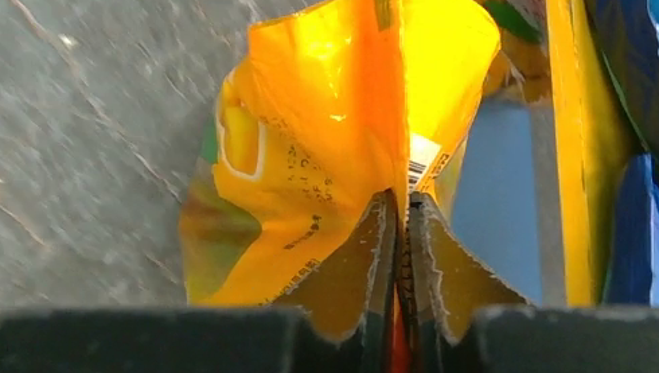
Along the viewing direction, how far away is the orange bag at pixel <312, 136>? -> 14.7 cm
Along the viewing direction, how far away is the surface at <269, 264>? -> 16.9 cm
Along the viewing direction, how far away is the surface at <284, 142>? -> 15.8 cm
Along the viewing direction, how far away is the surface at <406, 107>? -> 12.6 cm
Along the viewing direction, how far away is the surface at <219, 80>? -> 27.6 cm
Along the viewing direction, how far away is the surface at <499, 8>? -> 33.2 cm
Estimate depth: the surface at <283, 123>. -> 15.3 cm
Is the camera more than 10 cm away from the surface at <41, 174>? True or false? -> true
